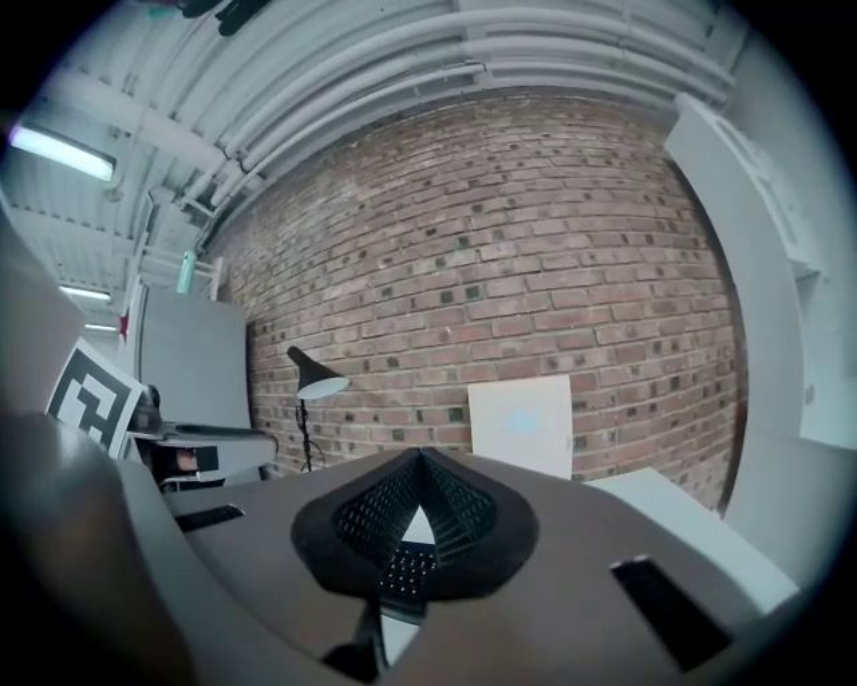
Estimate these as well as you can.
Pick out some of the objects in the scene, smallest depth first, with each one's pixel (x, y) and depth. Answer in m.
- white board: [526, 424]; 0.429 m
- black desk lamp: [316, 381]; 0.451 m

